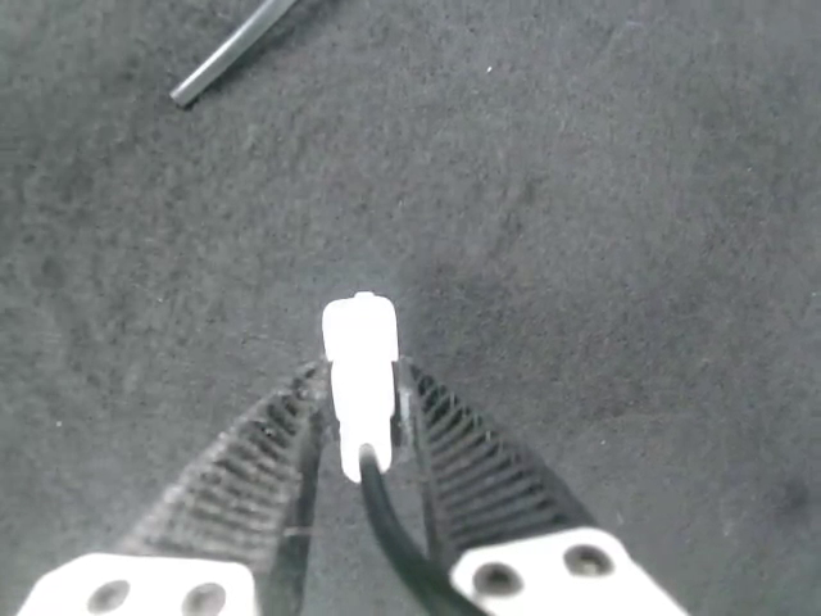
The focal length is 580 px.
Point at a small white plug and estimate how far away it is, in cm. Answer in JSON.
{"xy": [362, 348], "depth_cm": 12.6}
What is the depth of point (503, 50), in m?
0.144
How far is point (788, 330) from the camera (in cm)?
16.6
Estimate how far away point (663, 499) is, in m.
0.171
